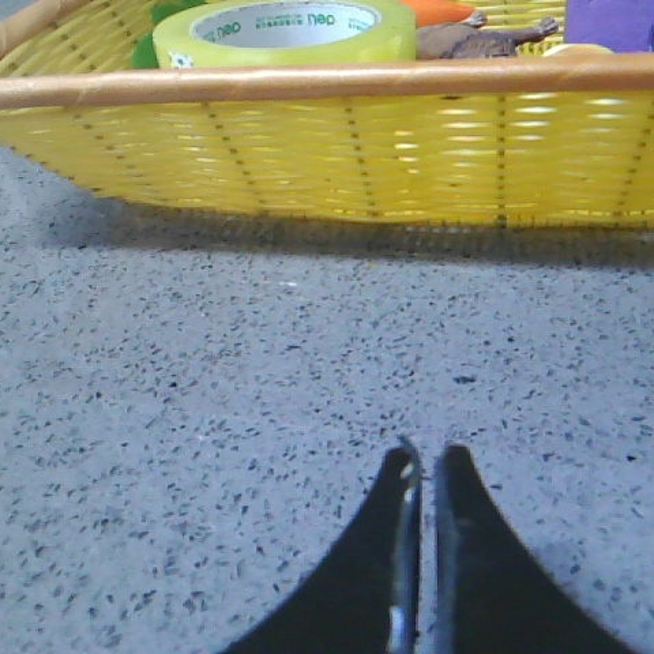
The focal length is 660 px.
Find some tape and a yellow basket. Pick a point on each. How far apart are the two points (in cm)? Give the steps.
Tape: at (282, 32), depth ~ 32.7 cm
Yellow basket: at (431, 149), depth ~ 21.1 cm
Gap in the image plane ~ 11.1 cm
Depth gap = 32.7 - 21.1 = 11.6 cm
Straight-line distance = sqrt(gap in the image plane**2 + depth gap**2) = sqrt(11.1**2 + 11.6**2) = 16.1 cm
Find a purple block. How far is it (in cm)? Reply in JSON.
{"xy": [635, 23], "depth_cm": 30.8}
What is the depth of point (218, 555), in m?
0.15
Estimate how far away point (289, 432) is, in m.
0.18
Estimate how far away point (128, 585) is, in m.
0.15
